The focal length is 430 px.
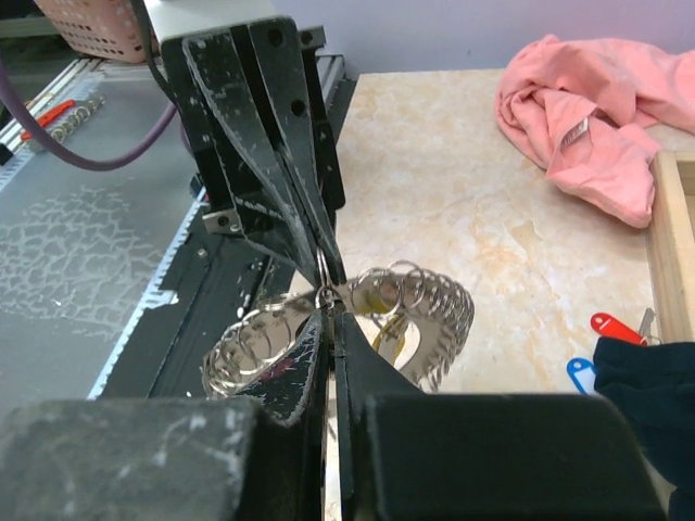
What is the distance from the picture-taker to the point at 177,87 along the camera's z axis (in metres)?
0.19

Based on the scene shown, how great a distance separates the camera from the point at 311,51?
0.21 meters

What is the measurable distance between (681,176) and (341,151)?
0.39m

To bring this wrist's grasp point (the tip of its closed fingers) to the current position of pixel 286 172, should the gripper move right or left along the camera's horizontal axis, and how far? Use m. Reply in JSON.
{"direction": "left", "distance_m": 0.022}

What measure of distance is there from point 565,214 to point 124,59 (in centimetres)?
84.0

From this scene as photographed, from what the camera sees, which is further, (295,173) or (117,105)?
(117,105)

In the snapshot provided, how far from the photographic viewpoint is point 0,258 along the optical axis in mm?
551

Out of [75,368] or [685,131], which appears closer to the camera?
[75,368]

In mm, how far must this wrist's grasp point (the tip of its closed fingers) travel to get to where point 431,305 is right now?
61

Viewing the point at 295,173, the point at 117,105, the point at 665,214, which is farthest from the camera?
the point at 117,105

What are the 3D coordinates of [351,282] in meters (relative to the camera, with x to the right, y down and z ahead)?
(0.002, 0.008, 0.175)

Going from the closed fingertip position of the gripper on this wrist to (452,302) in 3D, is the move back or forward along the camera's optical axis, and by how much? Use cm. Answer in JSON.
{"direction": "forward", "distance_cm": 5.0}

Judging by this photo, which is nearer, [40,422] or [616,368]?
[40,422]

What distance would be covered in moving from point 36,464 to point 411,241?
45.5cm

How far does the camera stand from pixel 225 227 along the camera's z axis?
231 millimetres

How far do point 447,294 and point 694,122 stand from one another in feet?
1.63

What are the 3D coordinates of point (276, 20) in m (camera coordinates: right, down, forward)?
(-0.031, -0.107, 0.186)

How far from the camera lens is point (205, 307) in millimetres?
461

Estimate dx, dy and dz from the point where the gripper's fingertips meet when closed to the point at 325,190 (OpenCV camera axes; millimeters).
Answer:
(-8, -60, 83)

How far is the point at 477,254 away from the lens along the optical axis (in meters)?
0.45

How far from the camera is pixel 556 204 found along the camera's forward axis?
472 millimetres

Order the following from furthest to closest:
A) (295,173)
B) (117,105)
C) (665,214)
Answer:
(117,105) > (665,214) > (295,173)

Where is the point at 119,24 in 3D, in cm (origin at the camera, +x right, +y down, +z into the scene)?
(-41.3, -43.6, 76.5)

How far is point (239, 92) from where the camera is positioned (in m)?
0.18

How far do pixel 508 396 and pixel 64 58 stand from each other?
139.91 inches

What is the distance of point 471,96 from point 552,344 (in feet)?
1.29

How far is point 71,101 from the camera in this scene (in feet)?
2.51
